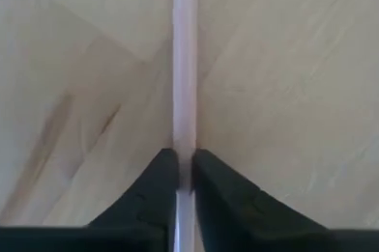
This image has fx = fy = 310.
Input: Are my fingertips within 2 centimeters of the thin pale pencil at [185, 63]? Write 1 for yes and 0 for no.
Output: 0
